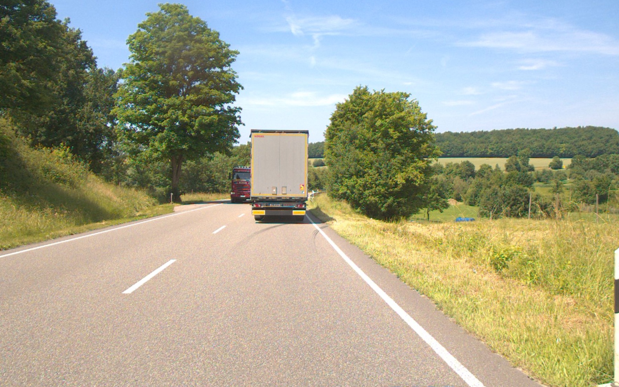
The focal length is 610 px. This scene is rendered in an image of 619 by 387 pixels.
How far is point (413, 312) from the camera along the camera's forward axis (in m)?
7.57

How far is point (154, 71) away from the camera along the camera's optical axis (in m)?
59.4

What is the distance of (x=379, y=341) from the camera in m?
6.04

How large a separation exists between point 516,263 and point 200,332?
21.4ft

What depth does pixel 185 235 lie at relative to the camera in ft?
63.2

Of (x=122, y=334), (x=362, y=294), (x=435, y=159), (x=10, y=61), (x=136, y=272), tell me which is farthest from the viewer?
(x=435, y=159)

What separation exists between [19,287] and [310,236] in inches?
436

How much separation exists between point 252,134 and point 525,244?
16.7 meters

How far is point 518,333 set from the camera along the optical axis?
240 inches

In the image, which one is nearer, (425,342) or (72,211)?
(425,342)

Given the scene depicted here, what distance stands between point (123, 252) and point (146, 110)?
149 feet

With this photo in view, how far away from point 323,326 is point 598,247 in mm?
4814

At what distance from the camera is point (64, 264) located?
465 inches

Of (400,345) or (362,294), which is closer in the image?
(400,345)

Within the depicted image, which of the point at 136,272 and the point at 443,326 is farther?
the point at 136,272

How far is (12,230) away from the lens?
19.6 meters

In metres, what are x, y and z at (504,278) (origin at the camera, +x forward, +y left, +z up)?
(10.91, -3.45, -1.44)

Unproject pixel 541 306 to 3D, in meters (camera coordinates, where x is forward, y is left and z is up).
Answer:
(7.90, -2.97, -1.37)

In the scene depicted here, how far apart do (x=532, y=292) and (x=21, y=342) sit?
698 cm

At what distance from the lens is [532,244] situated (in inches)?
416

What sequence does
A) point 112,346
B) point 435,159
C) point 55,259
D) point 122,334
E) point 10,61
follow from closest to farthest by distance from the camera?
point 112,346, point 122,334, point 55,259, point 10,61, point 435,159

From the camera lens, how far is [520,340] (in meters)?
6.00

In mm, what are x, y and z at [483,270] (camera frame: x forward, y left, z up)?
(11765, -3334, -1409)
